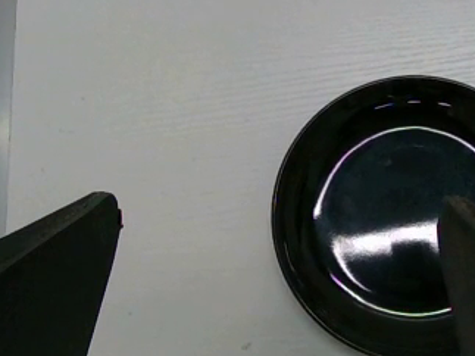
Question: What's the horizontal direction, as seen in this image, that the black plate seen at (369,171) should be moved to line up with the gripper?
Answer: left

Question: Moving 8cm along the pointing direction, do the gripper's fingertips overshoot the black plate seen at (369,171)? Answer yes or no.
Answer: no

